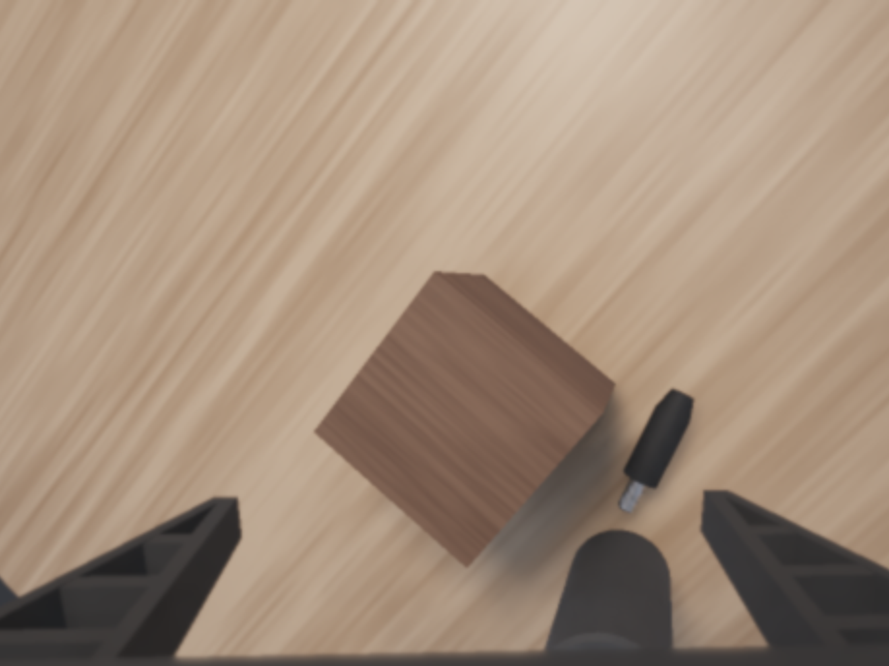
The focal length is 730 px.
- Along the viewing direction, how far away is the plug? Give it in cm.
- Its depth is about 21.8cm.
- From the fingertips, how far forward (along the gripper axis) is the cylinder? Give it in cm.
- 4.2cm forward.
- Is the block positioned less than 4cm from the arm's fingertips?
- no
